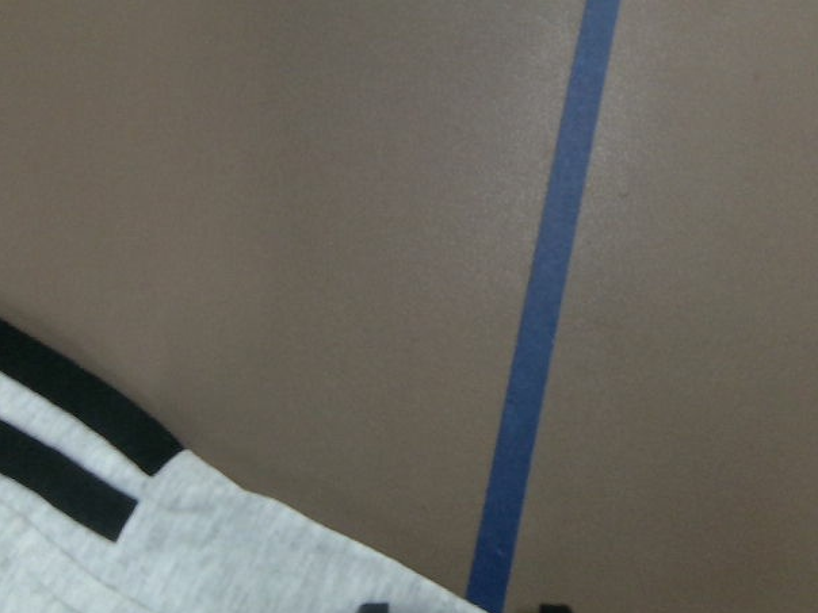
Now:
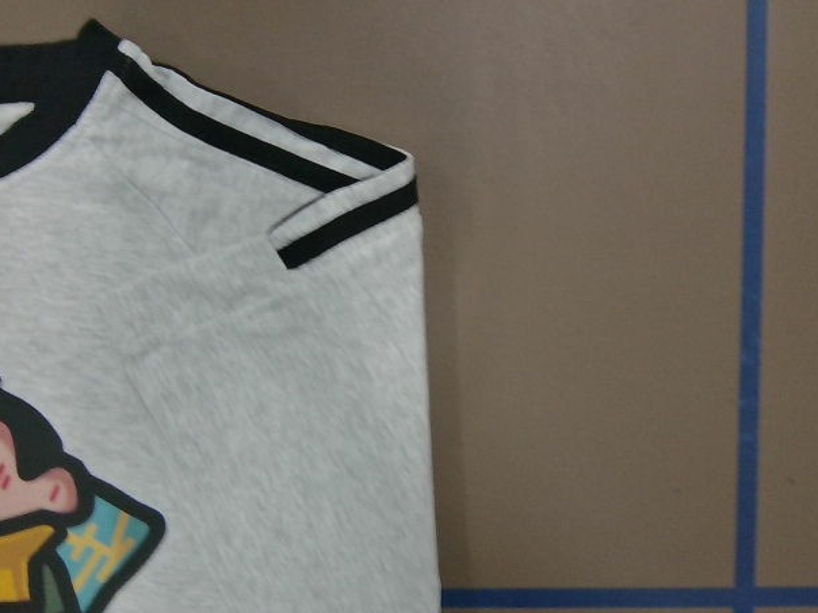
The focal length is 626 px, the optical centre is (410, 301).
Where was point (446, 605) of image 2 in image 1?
out of view
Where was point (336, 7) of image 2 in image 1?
out of view
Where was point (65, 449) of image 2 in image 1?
out of view
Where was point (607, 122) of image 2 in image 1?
[289, 296]
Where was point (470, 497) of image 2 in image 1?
out of view
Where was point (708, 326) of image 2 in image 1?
out of view
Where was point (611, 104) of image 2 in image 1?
[303, 269]
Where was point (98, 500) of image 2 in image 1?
out of view
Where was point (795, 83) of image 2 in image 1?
[619, 302]
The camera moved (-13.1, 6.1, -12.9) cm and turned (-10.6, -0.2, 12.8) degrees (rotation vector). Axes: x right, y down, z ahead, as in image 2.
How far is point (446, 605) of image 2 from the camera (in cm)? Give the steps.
Same point in image 1: out of view, so can't triangulate
Depth by eye ≈ 30.4 cm
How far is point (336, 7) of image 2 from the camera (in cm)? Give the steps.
Same point in image 1: out of view, so can't triangulate
Depth by eye ≈ 30.3 cm
